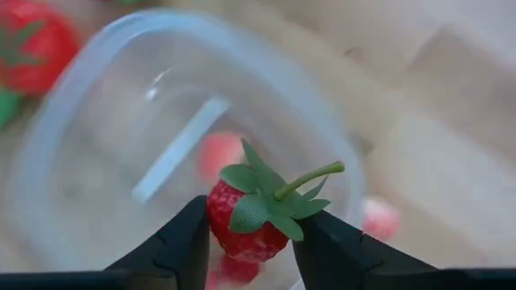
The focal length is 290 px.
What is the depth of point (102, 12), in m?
0.191
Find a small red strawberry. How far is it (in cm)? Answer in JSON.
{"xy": [258, 205], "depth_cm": 8.5}
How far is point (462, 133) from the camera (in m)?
0.161
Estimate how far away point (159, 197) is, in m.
0.198
